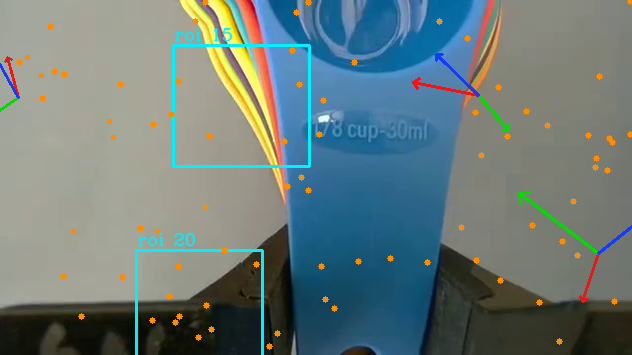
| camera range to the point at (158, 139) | 21.3cm |
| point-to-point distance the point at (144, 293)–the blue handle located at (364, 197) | 21.0cm |
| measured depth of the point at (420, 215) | 7.1cm |
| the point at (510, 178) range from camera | 21.3cm |
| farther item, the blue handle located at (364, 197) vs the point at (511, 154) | The point at (511, 154) |
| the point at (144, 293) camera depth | 21.8cm |
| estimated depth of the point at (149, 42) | 21.2cm |
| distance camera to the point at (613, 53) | 19.9cm |
